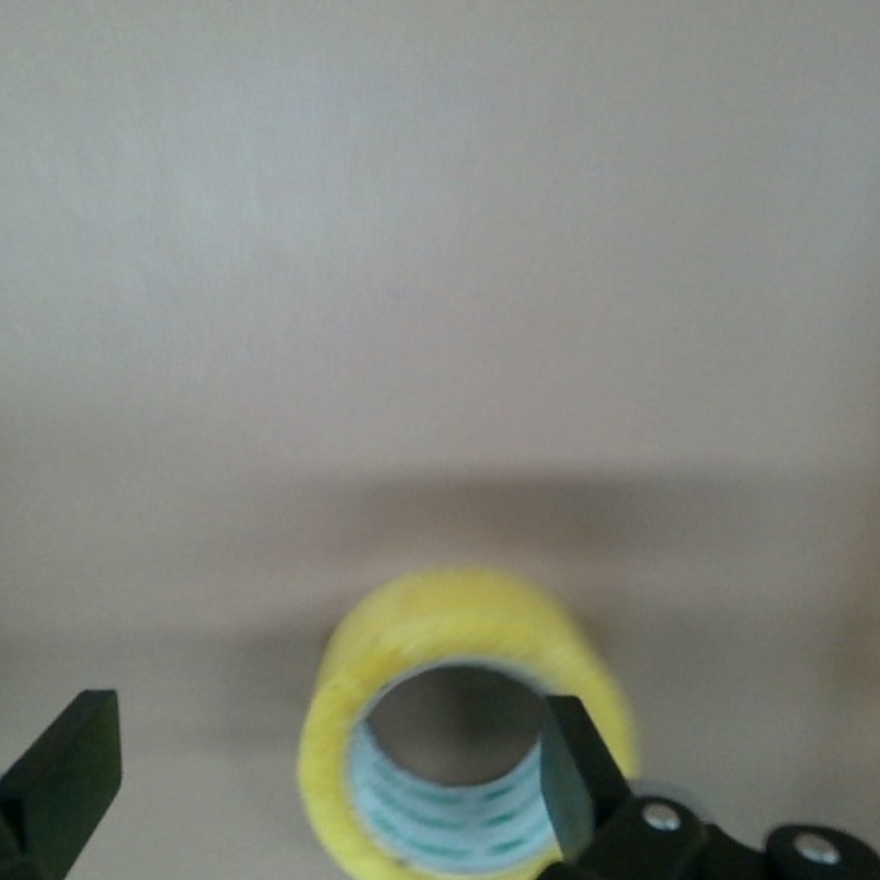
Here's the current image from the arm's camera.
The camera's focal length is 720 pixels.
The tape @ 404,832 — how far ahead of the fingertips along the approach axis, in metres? 0.061
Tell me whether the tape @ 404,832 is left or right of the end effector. right
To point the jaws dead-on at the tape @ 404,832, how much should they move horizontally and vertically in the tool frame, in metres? 0.017 right, then 0.072 down
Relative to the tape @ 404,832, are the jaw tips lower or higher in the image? higher
